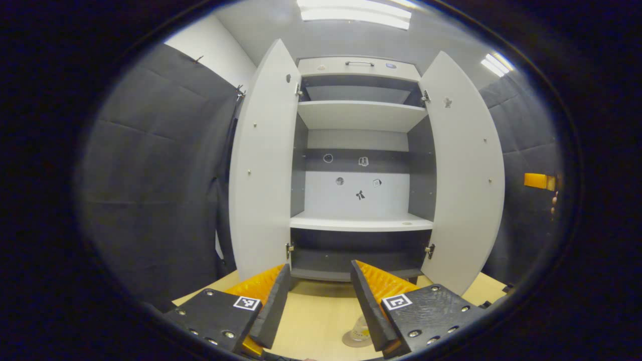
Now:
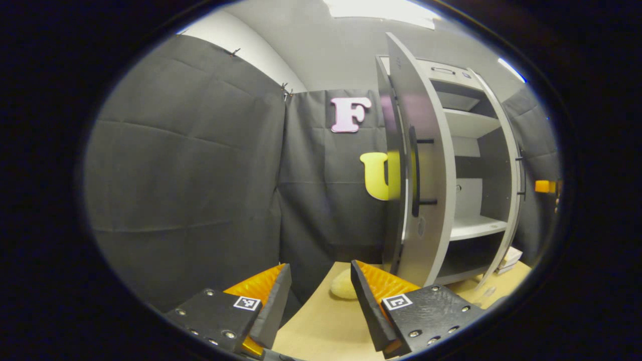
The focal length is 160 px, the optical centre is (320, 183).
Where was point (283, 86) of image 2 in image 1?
[238, 88]
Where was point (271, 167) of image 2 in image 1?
[213, 160]
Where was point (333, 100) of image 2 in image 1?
hidden
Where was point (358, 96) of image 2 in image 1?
hidden
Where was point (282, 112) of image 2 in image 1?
[231, 111]
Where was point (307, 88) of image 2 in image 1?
hidden
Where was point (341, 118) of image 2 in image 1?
hidden
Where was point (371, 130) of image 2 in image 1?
hidden
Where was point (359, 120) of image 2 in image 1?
hidden
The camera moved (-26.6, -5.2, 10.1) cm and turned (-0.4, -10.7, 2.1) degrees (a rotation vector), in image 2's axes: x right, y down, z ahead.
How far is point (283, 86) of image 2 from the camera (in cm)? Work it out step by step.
Match in image 1: (238, 88)
Lens distortion: too large to triangulate
Depth by eye ≈ 107.6 cm
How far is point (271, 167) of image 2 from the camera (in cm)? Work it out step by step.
Match in image 1: (213, 160)
Lens distortion: too large to triangulate
Depth by eye ≈ 93.3 cm
